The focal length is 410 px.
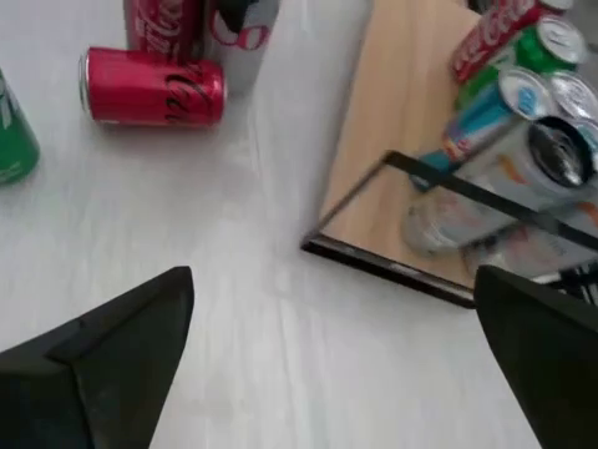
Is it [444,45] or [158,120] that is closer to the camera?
[158,120]

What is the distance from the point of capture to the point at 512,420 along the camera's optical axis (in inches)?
15.87

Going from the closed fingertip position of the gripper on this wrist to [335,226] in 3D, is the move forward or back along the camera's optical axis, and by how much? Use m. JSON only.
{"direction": "forward", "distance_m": 0.261}

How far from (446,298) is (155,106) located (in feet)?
1.122

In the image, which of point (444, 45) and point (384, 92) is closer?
point (384, 92)

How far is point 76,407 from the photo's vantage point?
0.061 m

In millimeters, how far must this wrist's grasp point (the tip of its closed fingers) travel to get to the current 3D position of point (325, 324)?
283

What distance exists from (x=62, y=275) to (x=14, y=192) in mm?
84

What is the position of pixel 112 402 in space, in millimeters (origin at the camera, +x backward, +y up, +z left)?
(-70, -31, 32)

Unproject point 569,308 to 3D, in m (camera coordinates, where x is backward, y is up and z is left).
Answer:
(-0.079, -0.016, -0.053)

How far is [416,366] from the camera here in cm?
39.4

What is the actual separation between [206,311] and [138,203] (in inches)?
4.55

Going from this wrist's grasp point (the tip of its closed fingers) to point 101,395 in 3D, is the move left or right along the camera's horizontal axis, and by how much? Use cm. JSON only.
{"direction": "left", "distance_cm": 4.2}

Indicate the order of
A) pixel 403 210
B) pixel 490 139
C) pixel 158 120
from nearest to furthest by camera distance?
pixel 490 139 → pixel 158 120 → pixel 403 210

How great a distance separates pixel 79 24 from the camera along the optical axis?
419 millimetres

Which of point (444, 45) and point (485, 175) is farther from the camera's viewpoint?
point (444, 45)

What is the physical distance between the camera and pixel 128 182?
37.4 cm

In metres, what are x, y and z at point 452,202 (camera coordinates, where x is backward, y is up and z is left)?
(-0.319, 0.017, -0.120)

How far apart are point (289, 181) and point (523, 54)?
0.251 meters

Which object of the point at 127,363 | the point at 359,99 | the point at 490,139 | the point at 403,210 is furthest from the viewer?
the point at 359,99

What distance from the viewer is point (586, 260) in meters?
0.288

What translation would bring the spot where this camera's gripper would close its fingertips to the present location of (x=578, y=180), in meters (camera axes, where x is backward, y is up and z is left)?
(-0.148, 0.047, -0.168)

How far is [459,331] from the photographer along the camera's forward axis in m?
0.422

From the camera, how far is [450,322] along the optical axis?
16.65 inches

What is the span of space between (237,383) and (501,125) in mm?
294

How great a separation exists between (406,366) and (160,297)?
0.353 meters

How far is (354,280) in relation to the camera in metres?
0.408
